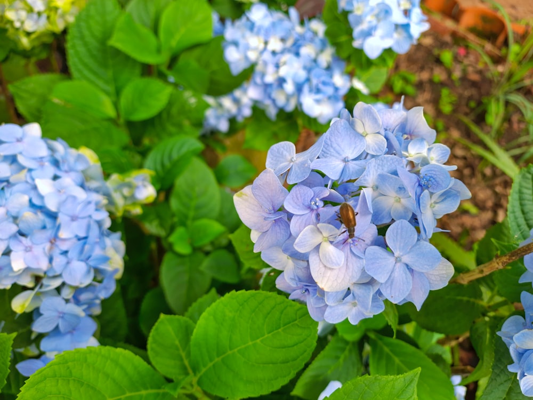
(1) Tell me how far into the scene the insect on flower sits, measured from the camera. Answer in cm. Digits only.
Solution: 33.5
(2) What's the camera's distance to the lavender-tinged petal near [250, 210], in cm? Digits only.
Solution: 37.1
(3) Which is further into the scene, pixel [234, 341] or the pale blue petal near [397, 284]?
Solution: pixel [234, 341]
(4) how far away is pixel [298, 164] from the camera in this shot
Answer in cm. Digits only.
Solution: 36.9
(5) The insect on flower near [348, 218] and the lavender-tinged petal near [250, 210]: distance, in cm? Digits only.
Solution: 6.6
(6) pixel [409, 200] or pixel [463, 291] nearer to camera
Solution: pixel [409, 200]
(7) Checking: how far is pixel [234, 341] from the pale blue petal near [397, 284], in cm? Digits only.
Solution: 13.1
(8) Estimate the real-world distance between pixel [298, 164] and pixel [463, 291]. Answer in cm. Digits only.
Solution: 20.1
